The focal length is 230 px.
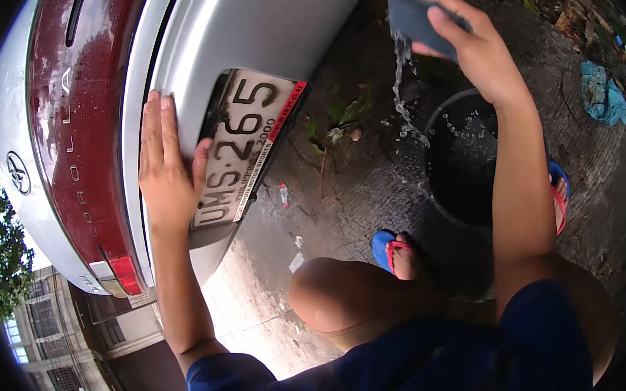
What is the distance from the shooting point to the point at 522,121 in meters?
0.146

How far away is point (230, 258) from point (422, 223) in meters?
1.439

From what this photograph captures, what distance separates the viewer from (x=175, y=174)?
0.794ft

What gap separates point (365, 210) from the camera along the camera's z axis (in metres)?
0.784

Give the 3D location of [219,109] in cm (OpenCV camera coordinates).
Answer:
(-14.1, -12.8, 30.5)

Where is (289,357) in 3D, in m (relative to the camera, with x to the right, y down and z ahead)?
(-0.171, 1.092, 1.254)

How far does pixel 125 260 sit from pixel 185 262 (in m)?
0.332

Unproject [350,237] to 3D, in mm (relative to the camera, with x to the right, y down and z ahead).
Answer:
(141, 157, 840)

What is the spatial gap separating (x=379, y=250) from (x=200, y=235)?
0.554 m

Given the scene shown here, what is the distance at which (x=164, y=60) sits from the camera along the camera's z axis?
192 millimetres

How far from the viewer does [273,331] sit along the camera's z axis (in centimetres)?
134.4

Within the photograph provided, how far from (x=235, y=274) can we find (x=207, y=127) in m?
1.536

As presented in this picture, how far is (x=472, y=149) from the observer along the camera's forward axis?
1.433 ft

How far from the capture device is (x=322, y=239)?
954mm

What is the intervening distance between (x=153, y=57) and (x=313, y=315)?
469 millimetres

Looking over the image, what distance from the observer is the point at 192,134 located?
0.253 meters

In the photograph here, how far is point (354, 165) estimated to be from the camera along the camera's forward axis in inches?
31.24

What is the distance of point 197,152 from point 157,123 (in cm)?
7.3
